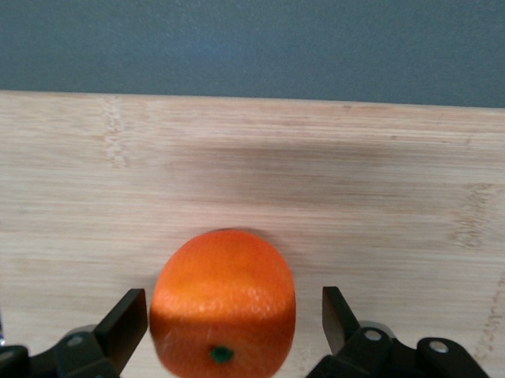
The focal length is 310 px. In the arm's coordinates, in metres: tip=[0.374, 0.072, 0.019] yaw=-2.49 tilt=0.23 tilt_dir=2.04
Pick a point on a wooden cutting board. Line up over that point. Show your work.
Wooden cutting board: pixel (377, 198)
Going straight down, the gripper lands at: (235, 307)
Gap right in the picture: about 0.073 m
Gap up in the picture: about 0.058 m
Picture right, in the arm's axes = (cos(yaw), sin(yaw)) = (cos(-2.49), sin(-2.49)) = (-0.795, -0.606)
Picture up, in the arm's axes = (-sin(yaw), cos(yaw)) = (0.606, -0.795)
Move = gap right * picture right + gap up * picture up = 0.073 * (-0.795, -0.606) + 0.058 * (0.606, -0.795) = (-0.023, -0.090) m
Goal = tip + move = (0.374, 0.072) + (-0.023, -0.090) = (0.351, -0.018) m
Distance to move = sqrt((-0.023)^2 + (-0.090)^2) = 0.093 m
Lined up already (within 0.02 m)? 0.093 >= 0.02, so no
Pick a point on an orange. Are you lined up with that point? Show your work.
Orange: pixel (222, 314)
Going straight down, the gripper lands at: (235, 307)
Gap right in the picture: about 0.000 m
Gap up in the picture: about 0.028 m, ignoring height (the point only appears below the landing spot because of the viewpoint)
Picture right, in the arm's axes = (cos(yaw), sin(yaw)) = (cos(-2.49), sin(-2.49)) = (-0.795, -0.606)
Picture up, in the arm's axes = (-sin(yaw), cos(yaw)) = (0.606, -0.795)
Move = gap right * picture right + gap up * picture up = 0.000 * (-0.795, -0.606) + 0.028 * (0.606, -0.795) = (0.017, -0.022) m
Goal = tip + move = (0.374, 0.072) + (0.017, -0.022) = (0.391, 0.050) m
Distance to move = sqrt(0.017^2 + (-0.022)^2) = 0.028 m
Lined up (within 0.02 m)? 0.028 >= 0.02, so no
